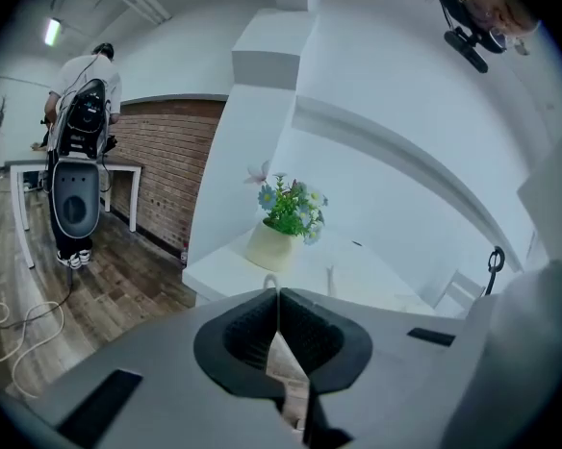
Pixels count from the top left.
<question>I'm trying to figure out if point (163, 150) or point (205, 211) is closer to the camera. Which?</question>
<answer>point (205, 211)</answer>
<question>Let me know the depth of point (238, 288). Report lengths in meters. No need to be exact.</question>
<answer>0.20 metres</answer>
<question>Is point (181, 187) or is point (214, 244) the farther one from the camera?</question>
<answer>point (181, 187)</answer>
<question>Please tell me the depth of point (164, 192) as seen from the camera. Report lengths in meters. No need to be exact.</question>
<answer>1.13 metres</answer>
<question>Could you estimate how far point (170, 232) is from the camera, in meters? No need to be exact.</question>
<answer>1.20 metres</answer>
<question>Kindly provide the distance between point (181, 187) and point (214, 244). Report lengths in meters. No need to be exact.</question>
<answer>0.64 metres</answer>
